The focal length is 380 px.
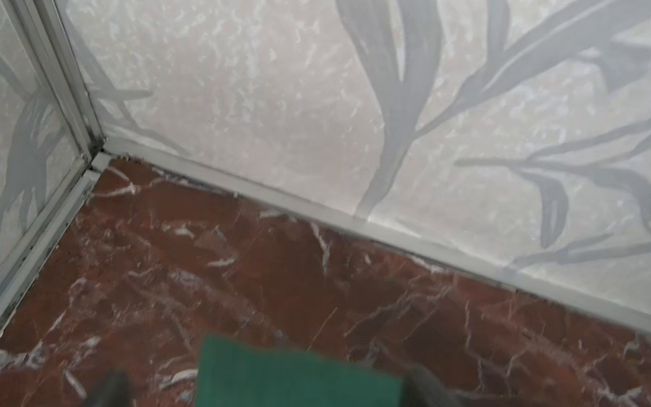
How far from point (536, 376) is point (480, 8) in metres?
0.372

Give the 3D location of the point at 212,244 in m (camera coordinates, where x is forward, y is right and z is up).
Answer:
(0.443, -0.137, -0.045)

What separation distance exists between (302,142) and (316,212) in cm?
10.3

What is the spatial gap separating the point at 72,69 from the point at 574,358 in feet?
2.137

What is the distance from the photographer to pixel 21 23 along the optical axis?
325 millimetres

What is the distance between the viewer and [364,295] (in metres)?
0.461

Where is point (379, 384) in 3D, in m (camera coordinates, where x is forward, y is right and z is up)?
(0.420, 0.051, -0.173)

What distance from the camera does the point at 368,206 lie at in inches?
20.05

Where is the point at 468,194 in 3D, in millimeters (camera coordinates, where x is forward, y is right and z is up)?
(457, 155, 12)

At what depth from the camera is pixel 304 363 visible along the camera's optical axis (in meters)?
0.409

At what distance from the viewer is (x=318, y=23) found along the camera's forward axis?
0.318 meters

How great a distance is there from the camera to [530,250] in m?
0.515

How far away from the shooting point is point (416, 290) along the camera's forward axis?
0.480m

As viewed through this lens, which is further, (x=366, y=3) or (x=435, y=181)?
(x=435, y=181)

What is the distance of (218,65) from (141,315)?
0.259 m

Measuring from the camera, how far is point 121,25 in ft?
1.140

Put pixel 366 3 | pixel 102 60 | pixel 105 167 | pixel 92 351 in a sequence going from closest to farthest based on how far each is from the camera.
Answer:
pixel 366 3, pixel 92 351, pixel 102 60, pixel 105 167

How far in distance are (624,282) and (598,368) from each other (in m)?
0.106

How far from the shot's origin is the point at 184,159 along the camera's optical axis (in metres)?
0.499

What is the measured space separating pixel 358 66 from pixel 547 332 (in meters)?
0.369

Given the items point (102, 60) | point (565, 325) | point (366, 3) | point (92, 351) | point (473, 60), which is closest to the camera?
point (366, 3)

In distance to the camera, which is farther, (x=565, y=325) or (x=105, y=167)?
(x=565, y=325)

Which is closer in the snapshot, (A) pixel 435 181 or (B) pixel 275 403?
(B) pixel 275 403
